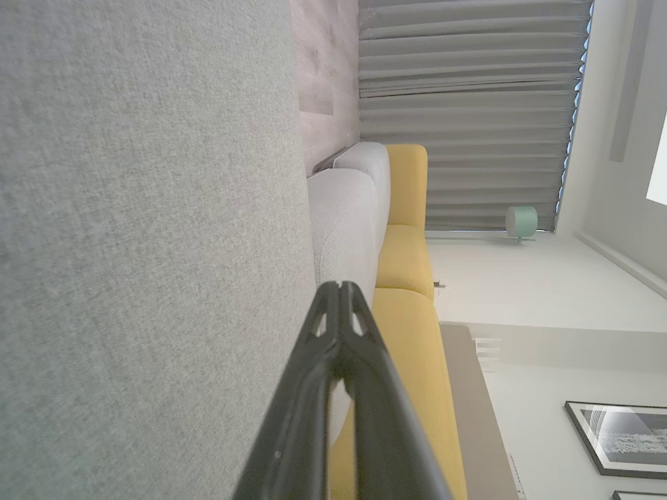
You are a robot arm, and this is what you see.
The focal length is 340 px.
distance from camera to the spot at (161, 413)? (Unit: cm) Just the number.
18.5
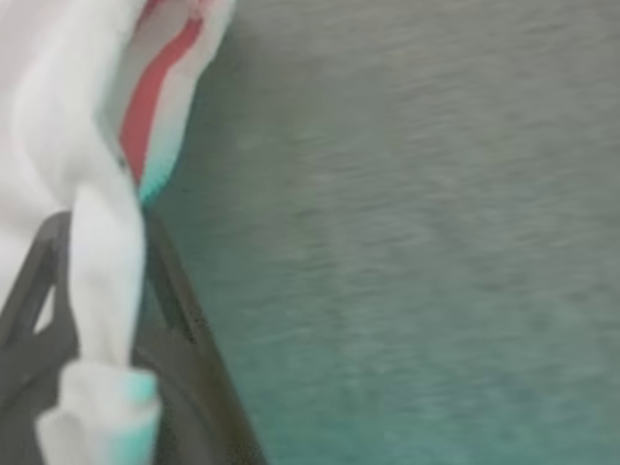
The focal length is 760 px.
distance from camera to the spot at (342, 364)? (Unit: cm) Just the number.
11.5
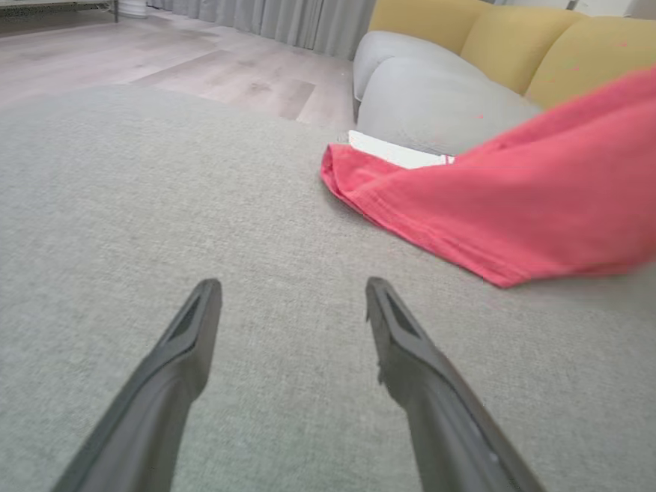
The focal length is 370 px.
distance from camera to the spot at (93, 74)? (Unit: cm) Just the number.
149.0
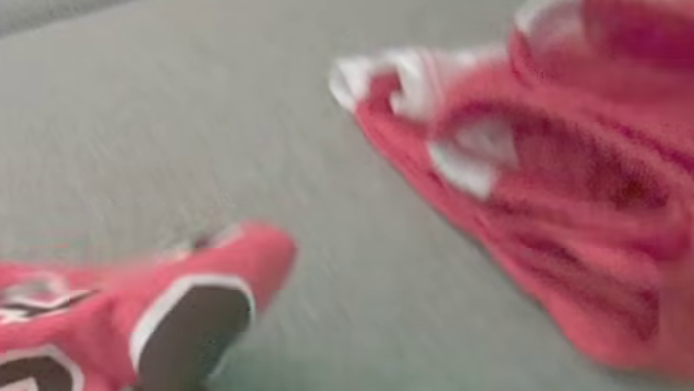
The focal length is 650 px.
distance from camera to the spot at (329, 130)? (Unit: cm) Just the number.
24.8
